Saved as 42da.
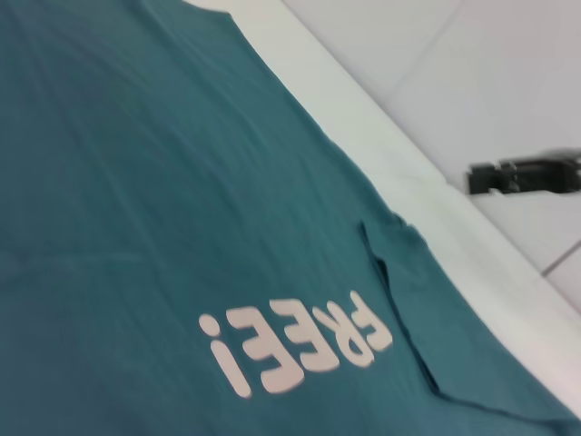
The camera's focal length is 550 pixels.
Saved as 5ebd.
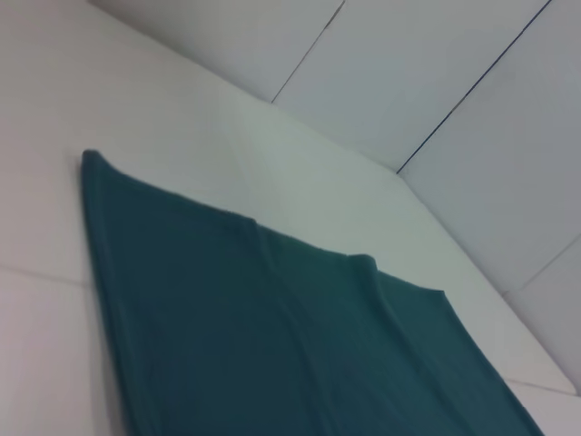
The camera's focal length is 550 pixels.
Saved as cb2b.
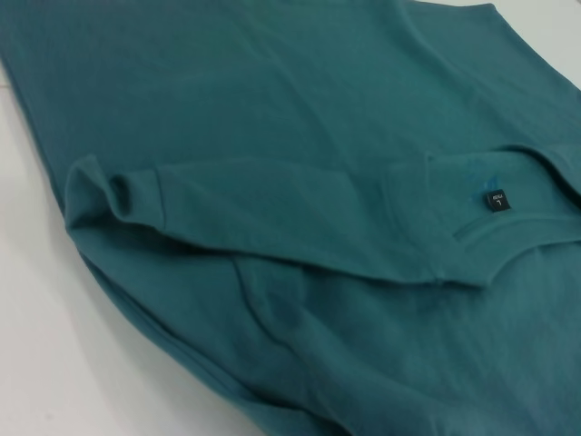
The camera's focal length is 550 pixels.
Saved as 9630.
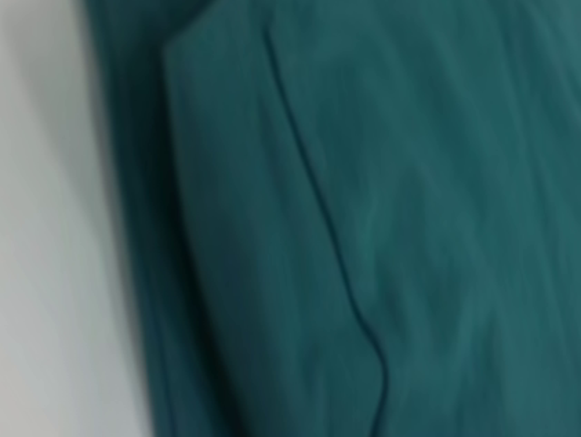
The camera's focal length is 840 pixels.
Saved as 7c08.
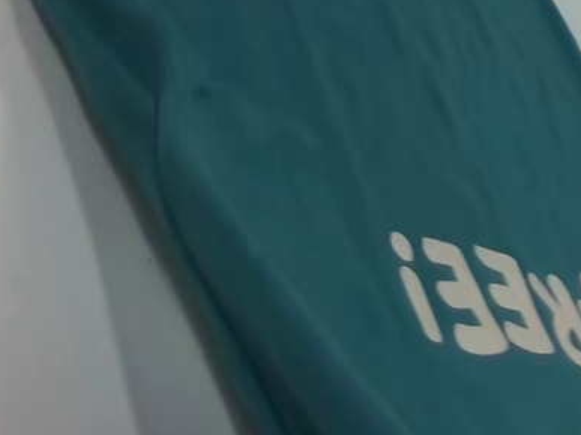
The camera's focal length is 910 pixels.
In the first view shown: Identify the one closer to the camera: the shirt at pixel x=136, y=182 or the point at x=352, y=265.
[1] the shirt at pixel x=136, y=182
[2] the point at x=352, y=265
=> [1]
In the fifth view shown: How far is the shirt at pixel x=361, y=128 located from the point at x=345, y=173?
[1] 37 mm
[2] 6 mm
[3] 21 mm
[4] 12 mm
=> [1]
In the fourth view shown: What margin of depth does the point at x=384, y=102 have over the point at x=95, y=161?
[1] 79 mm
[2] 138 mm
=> [1]
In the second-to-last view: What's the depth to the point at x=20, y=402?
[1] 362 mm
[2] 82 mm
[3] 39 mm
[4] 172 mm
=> [4]
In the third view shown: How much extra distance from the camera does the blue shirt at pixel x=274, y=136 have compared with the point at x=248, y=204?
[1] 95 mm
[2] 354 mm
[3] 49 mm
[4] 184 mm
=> [3]
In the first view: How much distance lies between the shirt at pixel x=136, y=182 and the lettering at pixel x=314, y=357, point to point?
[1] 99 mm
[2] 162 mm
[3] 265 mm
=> [2]
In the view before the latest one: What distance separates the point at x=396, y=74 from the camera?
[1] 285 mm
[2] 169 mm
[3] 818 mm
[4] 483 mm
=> [1]
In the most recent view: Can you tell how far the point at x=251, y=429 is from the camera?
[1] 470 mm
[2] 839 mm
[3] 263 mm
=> [3]
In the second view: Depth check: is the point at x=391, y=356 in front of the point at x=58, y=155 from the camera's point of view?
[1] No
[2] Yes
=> [1]
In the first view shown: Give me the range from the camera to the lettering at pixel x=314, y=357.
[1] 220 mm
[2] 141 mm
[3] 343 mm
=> [3]
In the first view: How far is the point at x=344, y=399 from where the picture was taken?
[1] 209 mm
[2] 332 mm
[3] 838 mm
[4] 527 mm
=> [2]
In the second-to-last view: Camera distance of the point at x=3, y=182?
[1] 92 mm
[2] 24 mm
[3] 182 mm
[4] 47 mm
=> [3]
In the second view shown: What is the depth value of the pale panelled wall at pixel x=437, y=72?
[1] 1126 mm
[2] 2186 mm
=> [1]
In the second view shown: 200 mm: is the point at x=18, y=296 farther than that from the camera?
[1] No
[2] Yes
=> [2]
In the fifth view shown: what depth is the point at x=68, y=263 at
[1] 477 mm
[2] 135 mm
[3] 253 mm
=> [3]
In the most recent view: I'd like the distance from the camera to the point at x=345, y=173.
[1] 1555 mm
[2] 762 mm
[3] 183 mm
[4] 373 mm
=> [4]
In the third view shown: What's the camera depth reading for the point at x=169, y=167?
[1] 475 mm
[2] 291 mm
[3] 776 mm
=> [2]
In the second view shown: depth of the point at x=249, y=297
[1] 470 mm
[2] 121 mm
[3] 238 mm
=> [1]
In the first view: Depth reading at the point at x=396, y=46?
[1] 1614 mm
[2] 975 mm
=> [2]
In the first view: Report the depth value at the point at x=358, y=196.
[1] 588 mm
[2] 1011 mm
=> [1]
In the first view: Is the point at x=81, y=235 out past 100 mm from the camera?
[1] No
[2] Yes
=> [2]
